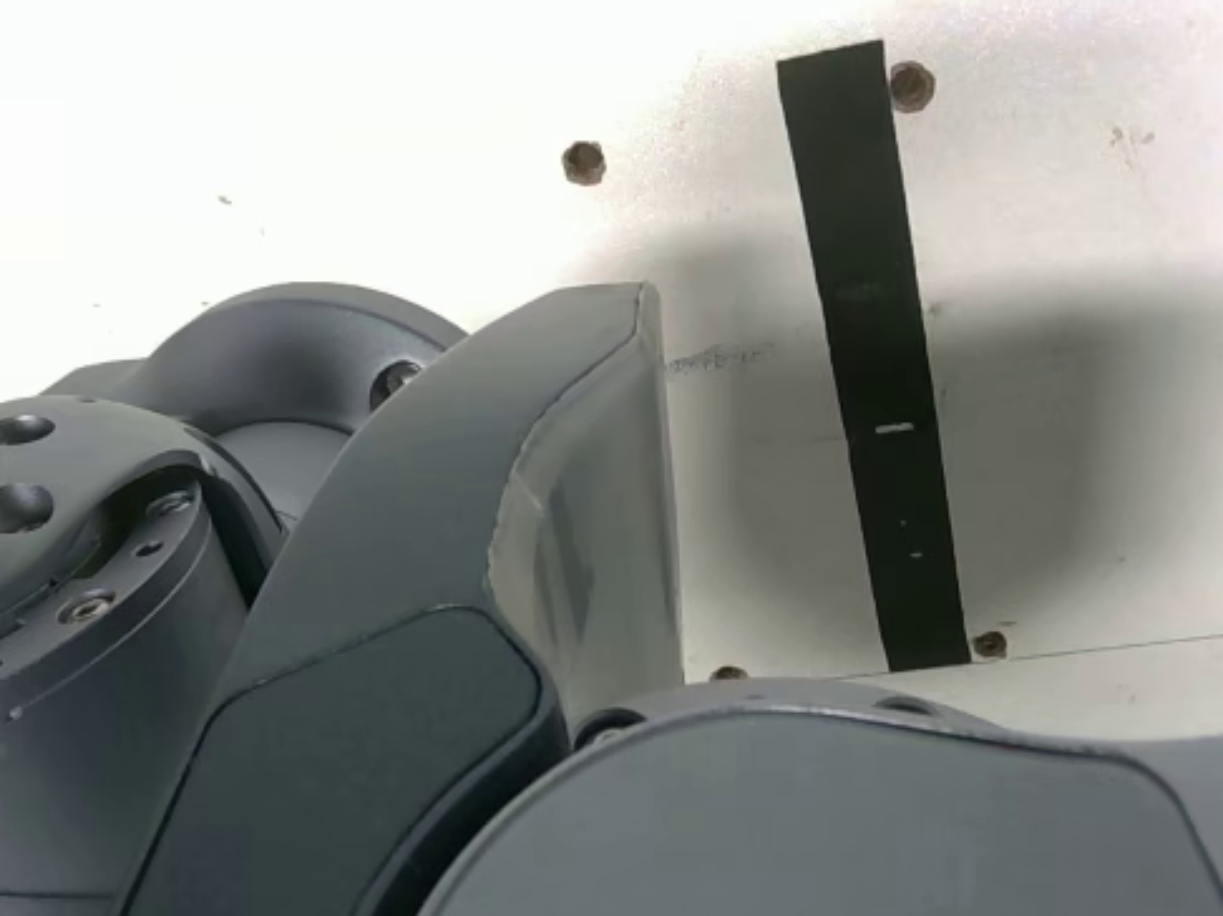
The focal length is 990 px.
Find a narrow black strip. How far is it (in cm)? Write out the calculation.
Pixel: (869, 358)
Opposite edges: (833, 365), (928, 351)
Apparent size = √((928 - 833)² + (365 - 351)²) = 96 px
True size ≈ 2.0 cm
Depth = focal length × true size / apparent size = 990 × 2.0 / 96 = 20.6 cm
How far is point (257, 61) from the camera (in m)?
0.194
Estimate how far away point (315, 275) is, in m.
0.213
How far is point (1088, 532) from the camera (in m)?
0.222
